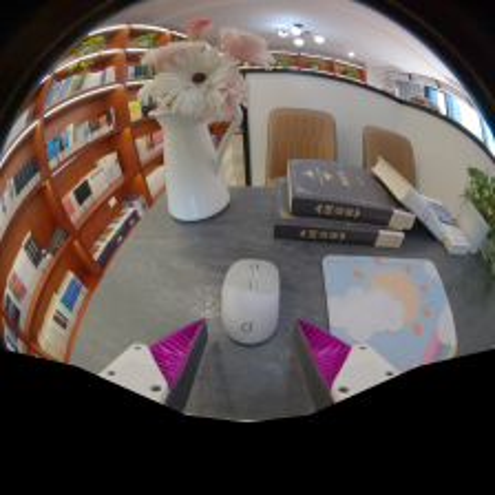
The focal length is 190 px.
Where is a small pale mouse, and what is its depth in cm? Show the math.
Position in the image: (250, 288)
Opposite edges: (222, 301), (277, 301)
Span in pixels = 277 − 222 = 55 px
Physical span ≈ 5.7 cm
Depth = focal length × physical span / span in pixels = 190 × 5.7 / 55 = 19.7 cm
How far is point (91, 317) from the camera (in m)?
0.204
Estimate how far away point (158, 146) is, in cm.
169.8
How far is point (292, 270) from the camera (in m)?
0.256
